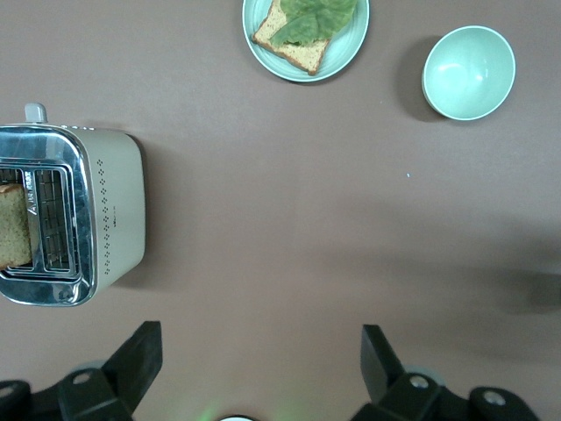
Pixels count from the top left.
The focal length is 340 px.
Which of these is closer to the viewer: the spot at pixel 263,318 or the toaster at 70,215? -> toaster at 70,215
Is the camera closer to the spot at pixel 64,170 than to the spot at pixel 182,236? True or false? -> true
Is the spot at pixel 209,266 out past 0.3 m from the camera? True or false? -> true
Looking at this photo, what's the depth of the spot at pixel 102,46, in meters? Leave out the unit. -> 0.570
please estimate depth for the spot at pixel 189,278
Measure in meters. Leave out the unit. -> 0.644
depth of the spot at pixel 298,348
Measure in meters. Leave out the unit. -> 0.661
what's the real distance the toaster at 70,215 to the spot at pixel 298,348
Measure in meters. Leave out the unit. -> 0.459
